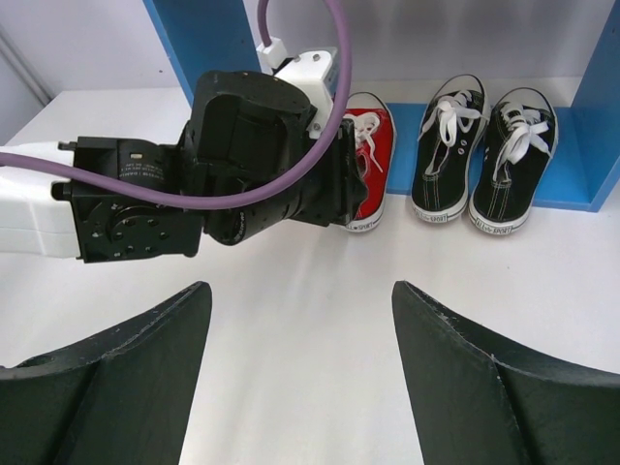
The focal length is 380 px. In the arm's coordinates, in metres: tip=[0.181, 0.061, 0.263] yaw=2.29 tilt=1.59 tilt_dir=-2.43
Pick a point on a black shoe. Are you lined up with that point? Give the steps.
Black shoe: pixel (521, 135)
Spot straight below the gripper: (348, 441)
Gap right in the image ≈ 0.219 m
Gap up in the image ≈ 0.273 m
Image right, in the arm's axes = (cos(yaw), sin(yaw)) = (cos(2.29), sin(2.29)) = (-0.659, 0.752)
Image up, in the arm's axes = (-sin(yaw), cos(yaw)) = (-0.752, -0.659)
Move = gap right · image right + gap up · image up = 0.219 · (-0.659, 0.752) + 0.273 · (-0.752, -0.659) = (-0.350, -0.015) m
Target = tip + move = (0.181, 0.061) + (-0.350, -0.015) = (-0.169, 0.046) m
Distance to move = √((-0.350)² + (-0.015)²) = 0.350 m
Lined up (within 0.02 m)? 0.350 ≥ 0.02, so no
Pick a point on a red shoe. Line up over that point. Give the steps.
Red shoe: pixel (375, 130)
Spot straight below the gripper: (348, 441)
Gap right in the image ≈ 0.067 m
Gap up in the image ≈ 0.350 m
Image right, in the arm's axes = (cos(yaw), sin(yaw)) = (cos(2.29), sin(2.29)) = (-0.659, 0.752)
Image up, in the arm's axes = (-sin(yaw), cos(yaw)) = (-0.752, -0.659)
Move = gap right · image right + gap up · image up = 0.067 · (-0.659, 0.752) + 0.350 · (-0.752, -0.659) = (-0.307, -0.180) m
Target = tip + move = (0.181, 0.061) + (-0.307, -0.180) = (-0.126, -0.119) m
Distance to move = √((-0.307)² + (-0.180)²) = 0.356 m
Lined up before the move (within 0.02 m)? 0.356 ≥ 0.02, so no
